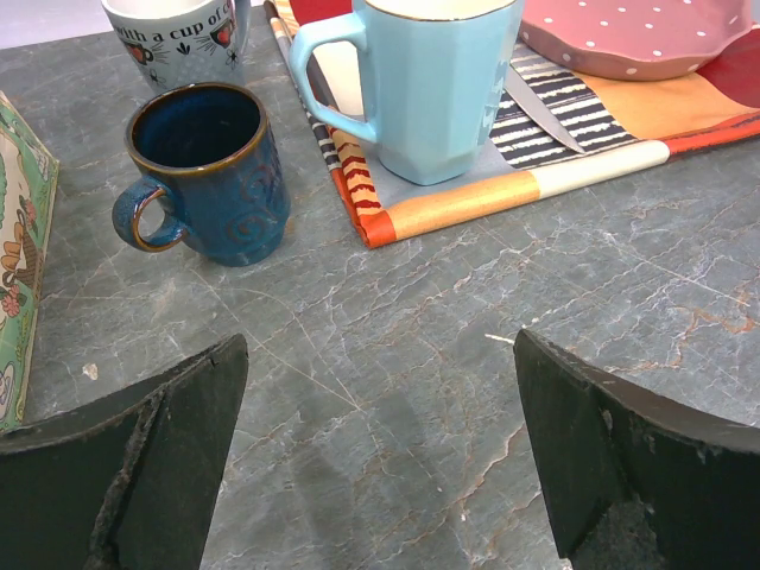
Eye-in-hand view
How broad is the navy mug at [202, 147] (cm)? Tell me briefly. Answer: The navy mug at [202, 147] has a width of 6.9 centimetres.
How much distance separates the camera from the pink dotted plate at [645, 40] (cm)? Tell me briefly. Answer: Looking through the camera, the pink dotted plate at [645, 40] is about 36.4 centimetres away.
